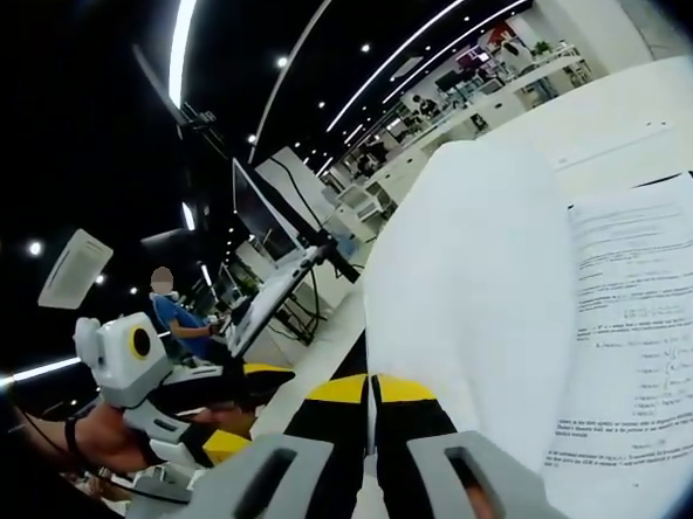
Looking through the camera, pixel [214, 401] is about 7 in away.
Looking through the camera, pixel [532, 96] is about 102 in away.
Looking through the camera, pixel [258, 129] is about 137 in away.
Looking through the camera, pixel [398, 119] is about 203 in away.
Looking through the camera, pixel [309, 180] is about 183 in away.
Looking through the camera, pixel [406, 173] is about 99 in away.
